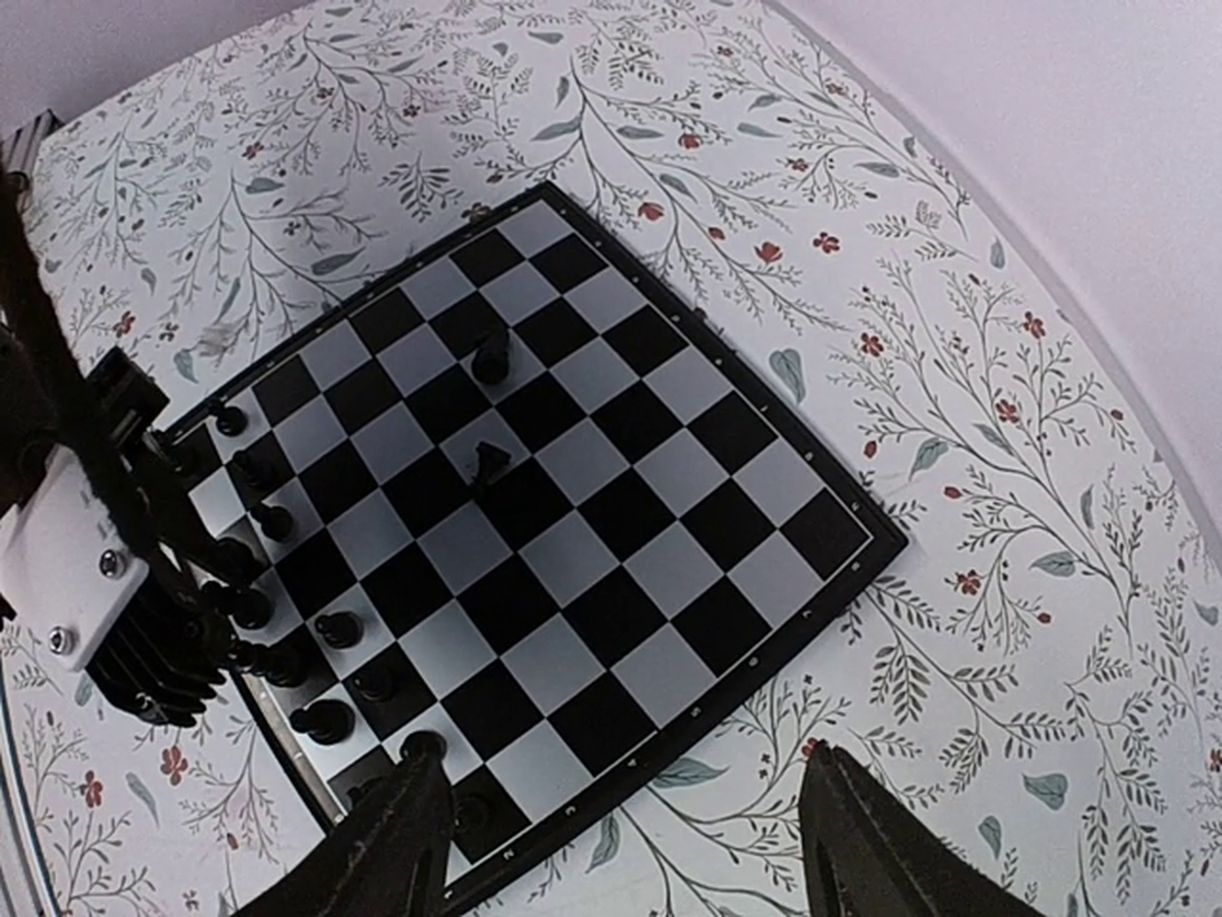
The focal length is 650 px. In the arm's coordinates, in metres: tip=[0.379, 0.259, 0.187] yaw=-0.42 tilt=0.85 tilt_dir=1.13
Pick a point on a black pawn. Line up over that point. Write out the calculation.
Black pawn: pixel (329, 721)
Where the gripper would land: (610, 748)
Gap right in the image ≈ -0.115 m
Gap up in the image ≈ 0.007 m
Image right, in the arm's axes = (cos(yaw), sin(yaw)) = (cos(-0.42), sin(-0.42)) = (0.913, -0.408)
Image up, in the arm's axes = (-sin(yaw), cos(yaw)) = (0.408, 0.913)
Move = gap right × image right + gap up × image up = -0.115 × (0.913, -0.408) + 0.007 × (0.408, 0.913) = (-0.102, 0.053) m
New position = tip + move = (0.379, 0.259) + (-0.102, 0.053) = (0.277, 0.312) m
Length of the move = √((-0.102)² + 0.053²) = 0.115 m
Lined up before moving (within 0.02 m)? 0.115 ≥ 0.02, so no
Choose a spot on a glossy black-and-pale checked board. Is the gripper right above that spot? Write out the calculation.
Glossy black-and-pale checked board: pixel (575, 621)
Where the gripper would land: (610, 748)
Gap right in the image ≈ -0.014 m
Gap up in the image ≈ 0.053 m
Image right, in the arm's axes = (cos(yaw), sin(yaw)) = (cos(-0.42), sin(-0.42)) = (0.913, -0.408)
Image up, in the arm's axes = (-sin(yaw), cos(yaw)) = (0.408, 0.913)
Move = gap right × image right + gap up × image up = -0.014 × (0.913, -0.408) + 0.053 × (0.408, 0.913) = (0.009, 0.054) m
New position = tip + move = (0.379, 0.259) + (0.009, 0.054) = (0.388, 0.313) m
Length of the move = √(0.009² + 0.054²) = 0.055 m
Lined up (within 0.02 m)? 0.055 ≥ 0.02, so no
